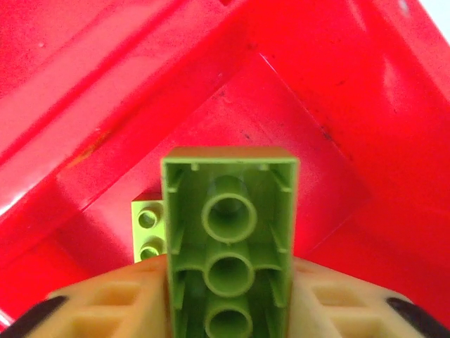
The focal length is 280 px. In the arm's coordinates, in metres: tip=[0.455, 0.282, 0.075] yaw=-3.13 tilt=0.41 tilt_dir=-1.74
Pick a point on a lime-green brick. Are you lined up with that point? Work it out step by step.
Lime-green brick: pixel (228, 232)
Going straight down, the gripper lands at: (227, 267)
Gap right in the picture ≈ -0.002 m
Gap up in the picture ≈ 0.018 m
Picture right, in the arm's axes = (cos(yaw), sin(yaw)) = (cos(-3.13), sin(-3.13)) = (-1.000, -0.012)
Picture up, in the arm's axes = (-sin(yaw), cos(yaw)) = (0.012, -1.000)
Move = gap right × picture right + gap up × picture up = -0.002 × (-1.000, -0.012) + 0.018 × (0.012, -1.000) = (0.002, -0.018) m
Goal = tip + move = (0.455, 0.282) + (0.002, -0.018) = (0.457, 0.264) m
Length of the move = √(0.002² + (-0.018)²) = 0.018 m
Lined up (within 0.02 m)? 0.018 < 0.02, so yes
